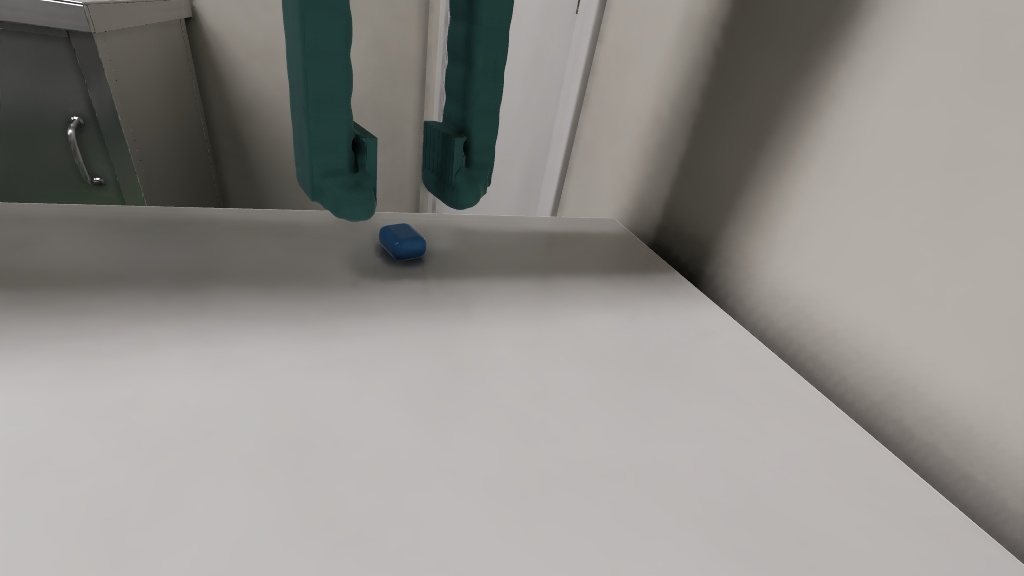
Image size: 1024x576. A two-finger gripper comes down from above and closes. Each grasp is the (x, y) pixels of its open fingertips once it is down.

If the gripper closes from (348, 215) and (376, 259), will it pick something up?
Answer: No

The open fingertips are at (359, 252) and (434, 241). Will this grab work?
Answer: Yes

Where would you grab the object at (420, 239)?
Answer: [[368, 255], [429, 242]]

